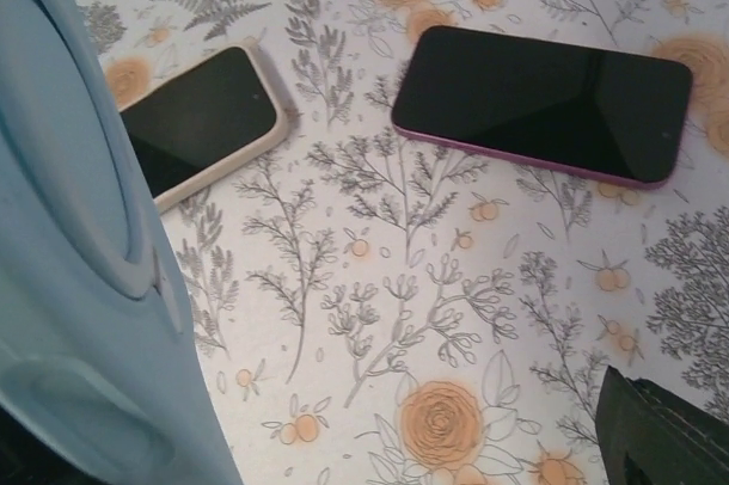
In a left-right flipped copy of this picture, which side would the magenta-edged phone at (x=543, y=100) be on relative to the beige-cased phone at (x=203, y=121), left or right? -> left
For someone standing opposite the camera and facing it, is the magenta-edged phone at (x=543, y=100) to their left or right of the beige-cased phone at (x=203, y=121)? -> left
